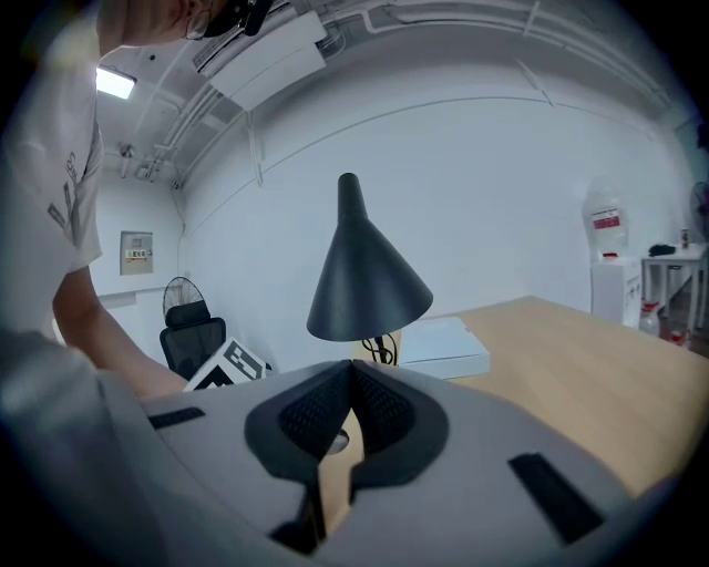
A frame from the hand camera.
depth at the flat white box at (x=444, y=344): 0.44 m
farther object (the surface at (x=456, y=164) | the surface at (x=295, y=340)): the surface at (x=295, y=340)
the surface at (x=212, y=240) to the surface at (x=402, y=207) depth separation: 0.61 m
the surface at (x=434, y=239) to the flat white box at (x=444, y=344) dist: 0.64 m
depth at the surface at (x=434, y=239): 0.88 m
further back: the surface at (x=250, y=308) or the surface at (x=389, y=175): the surface at (x=250, y=308)
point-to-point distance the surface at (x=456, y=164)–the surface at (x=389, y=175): 0.42 m
